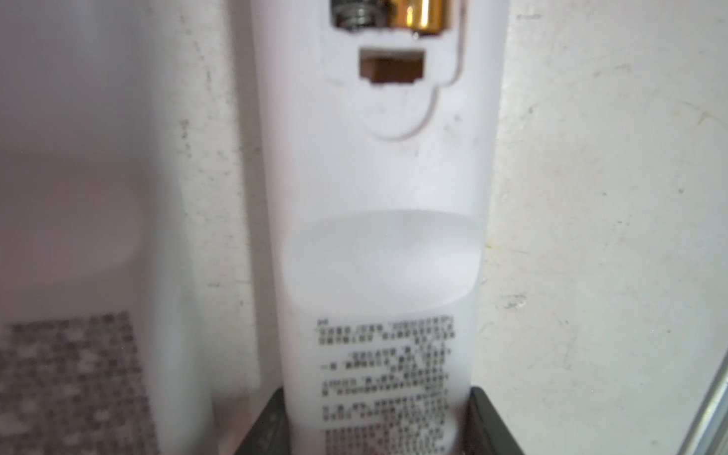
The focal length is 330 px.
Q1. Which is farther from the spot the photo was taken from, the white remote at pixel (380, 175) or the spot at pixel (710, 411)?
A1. spot at pixel (710, 411)

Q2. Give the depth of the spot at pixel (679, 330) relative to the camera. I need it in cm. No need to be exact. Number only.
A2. 12

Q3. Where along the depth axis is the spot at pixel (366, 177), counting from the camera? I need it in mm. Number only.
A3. 66

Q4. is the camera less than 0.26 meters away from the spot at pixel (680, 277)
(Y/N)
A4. Y

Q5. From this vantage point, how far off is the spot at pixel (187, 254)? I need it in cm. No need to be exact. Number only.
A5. 8

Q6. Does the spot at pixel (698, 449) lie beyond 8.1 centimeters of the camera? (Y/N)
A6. Y

